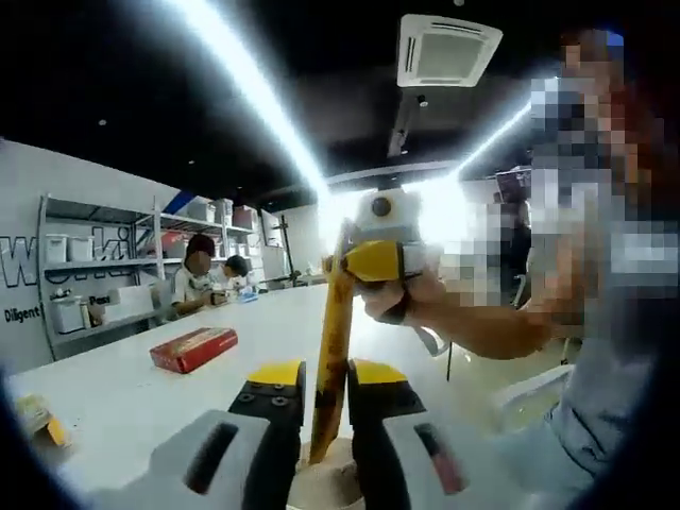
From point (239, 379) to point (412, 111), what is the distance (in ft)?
10.65

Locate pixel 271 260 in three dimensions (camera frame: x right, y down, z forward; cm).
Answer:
(-139.5, 8.6, 497.2)

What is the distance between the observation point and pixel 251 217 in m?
4.68

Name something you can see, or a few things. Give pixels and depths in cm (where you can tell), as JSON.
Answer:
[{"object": "white table", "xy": [128, 398]}, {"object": "long yellow coffee pouch", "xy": [332, 351], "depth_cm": 10.8}, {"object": "paper cup", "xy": [319, 483]}, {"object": "red box", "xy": [192, 349], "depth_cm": 43.8}]

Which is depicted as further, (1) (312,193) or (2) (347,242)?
(1) (312,193)

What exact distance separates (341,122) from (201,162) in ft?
6.86

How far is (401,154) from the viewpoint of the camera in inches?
152.76

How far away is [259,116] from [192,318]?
225.7 centimetres

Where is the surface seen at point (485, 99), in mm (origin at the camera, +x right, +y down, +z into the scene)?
(2013, -2082, 1859)

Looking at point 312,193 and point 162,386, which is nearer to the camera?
point 162,386

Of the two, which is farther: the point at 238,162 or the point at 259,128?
the point at 238,162

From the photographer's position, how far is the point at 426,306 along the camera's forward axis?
229mm

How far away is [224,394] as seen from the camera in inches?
12.32

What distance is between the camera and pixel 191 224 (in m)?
2.82

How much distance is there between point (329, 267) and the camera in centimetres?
13.0

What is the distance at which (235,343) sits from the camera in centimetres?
59.2

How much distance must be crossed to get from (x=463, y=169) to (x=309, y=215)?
3.79 meters

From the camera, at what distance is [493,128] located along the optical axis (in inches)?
100.81
